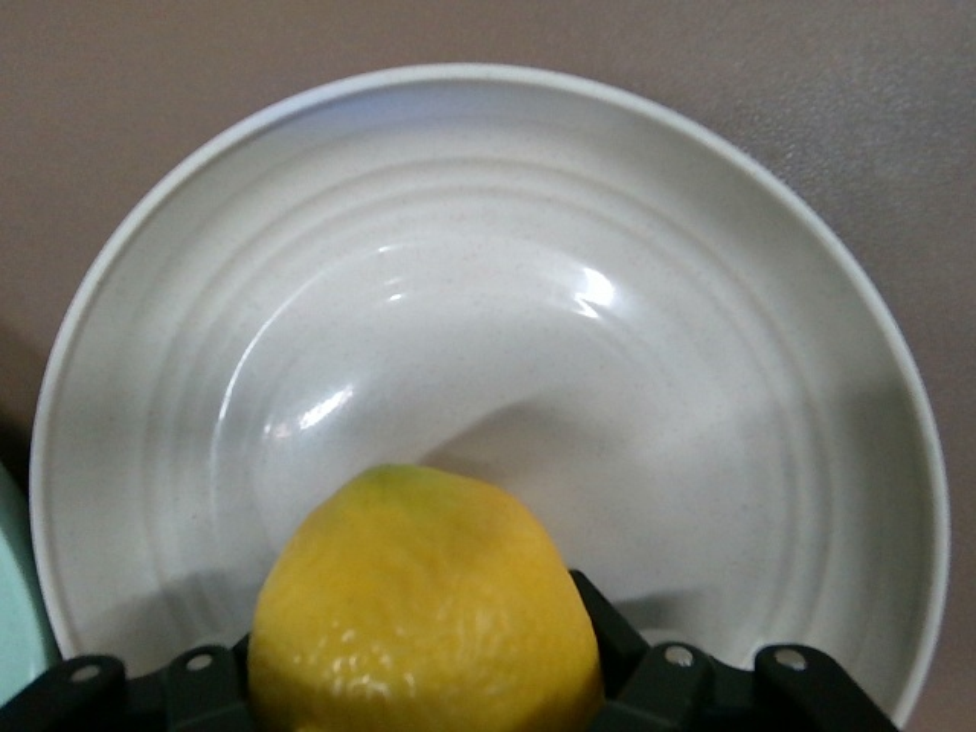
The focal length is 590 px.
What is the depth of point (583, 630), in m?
0.110
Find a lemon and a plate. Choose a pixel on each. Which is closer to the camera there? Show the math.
Lemon: pixel (424, 604), depth ≈ 9.7 cm
Plate: pixel (488, 307), depth ≈ 13.8 cm
Depths: 9.7 < 13.8
Closer: lemon
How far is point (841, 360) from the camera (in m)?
0.120
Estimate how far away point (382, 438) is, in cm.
14.5
